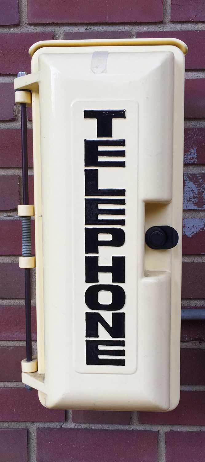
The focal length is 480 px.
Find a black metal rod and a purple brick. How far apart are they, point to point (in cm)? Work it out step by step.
Black metal rod: at (26, 201), depth: about 66.5 cm
Purple brick: at (96, 35), depth: about 73.6 cm
Gap across the image: about 27.3 cm
Depth gap = 73.6 - 66.5 = 7.1 cm
Distance = sqrt(gap across the image^2 + depth gap^2) = sqrt(27.3^2 + 7.1^2) = 28.2 cm
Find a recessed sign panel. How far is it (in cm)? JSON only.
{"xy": [105, 235], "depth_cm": 60.4}
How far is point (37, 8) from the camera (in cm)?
74.0
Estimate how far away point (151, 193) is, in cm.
60.0
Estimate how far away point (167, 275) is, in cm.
62.7
